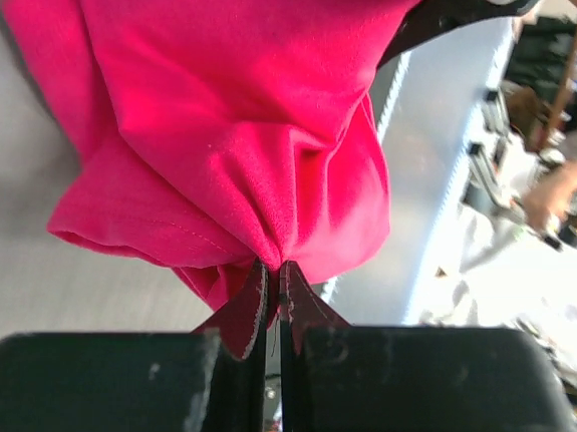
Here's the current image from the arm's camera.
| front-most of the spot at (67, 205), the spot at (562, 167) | The spot at (67, 205) |
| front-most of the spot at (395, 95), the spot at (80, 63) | The spot at (80, 63) |
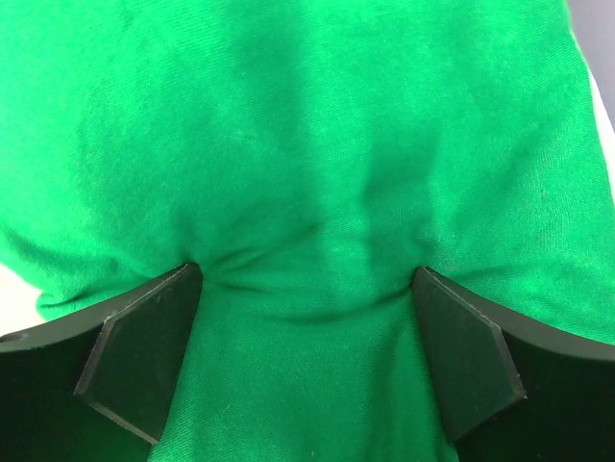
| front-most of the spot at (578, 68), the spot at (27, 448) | The spot at (27, 448) |
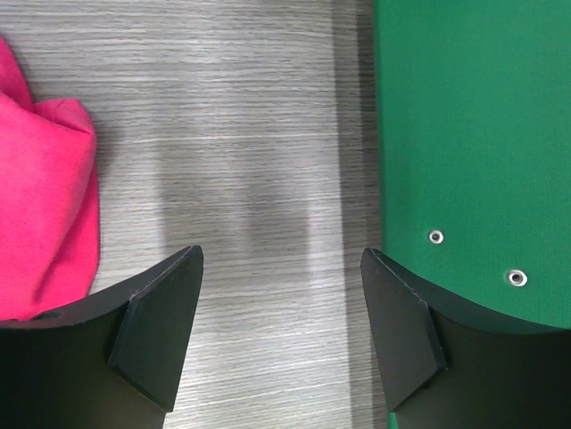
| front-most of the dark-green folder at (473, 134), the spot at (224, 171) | The dark-green folder at (473, 134) |
